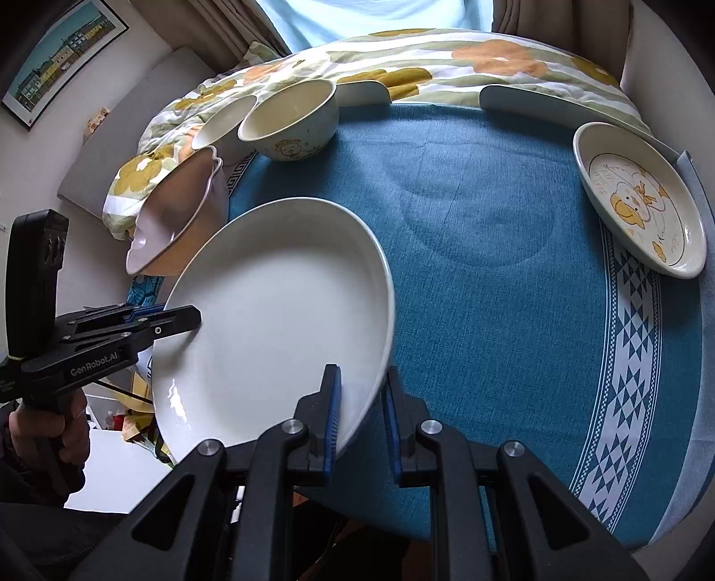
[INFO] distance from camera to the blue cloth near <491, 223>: 17.7 centimeters
